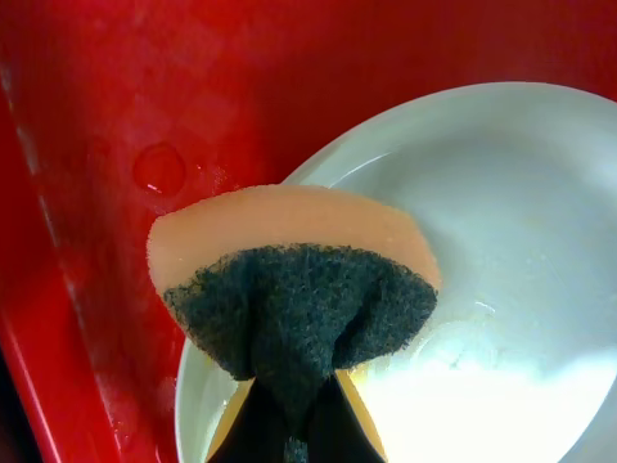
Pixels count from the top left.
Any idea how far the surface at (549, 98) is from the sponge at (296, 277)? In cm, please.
approx. 8.6 centimeters
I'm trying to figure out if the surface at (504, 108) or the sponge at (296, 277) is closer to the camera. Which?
the sponge at (296, 277)
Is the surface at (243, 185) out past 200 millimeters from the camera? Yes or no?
no
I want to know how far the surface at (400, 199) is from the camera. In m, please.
approx. 0.126 meters
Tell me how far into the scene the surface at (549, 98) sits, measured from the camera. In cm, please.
approx. 10.9 centimeters
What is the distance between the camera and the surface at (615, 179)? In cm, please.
approx. 13.4 centimeters
